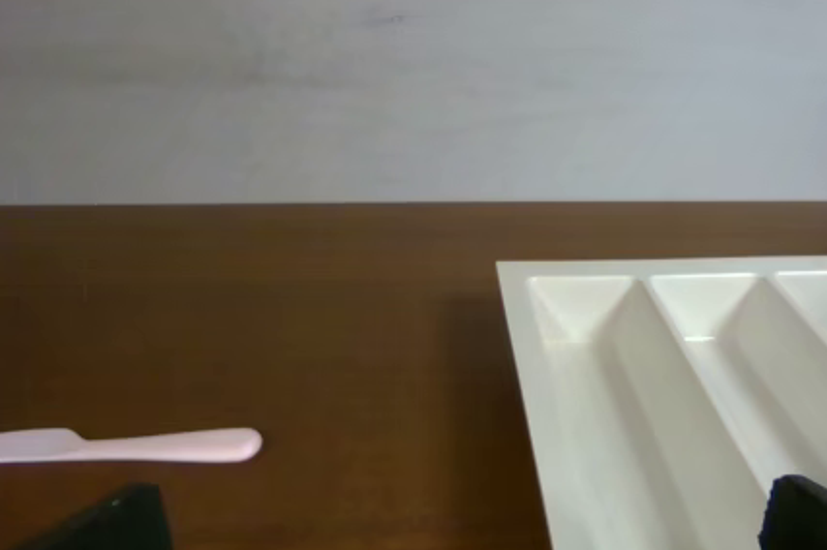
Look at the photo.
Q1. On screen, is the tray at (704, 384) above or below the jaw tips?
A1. In the photo, the tray at (704, 384) is above the jaw tips.

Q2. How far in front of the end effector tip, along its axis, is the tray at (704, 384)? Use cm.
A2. 19.3 cm or so.

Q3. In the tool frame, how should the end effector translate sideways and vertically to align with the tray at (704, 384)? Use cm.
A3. It's 11.8 cm right and 11.0 cm down.

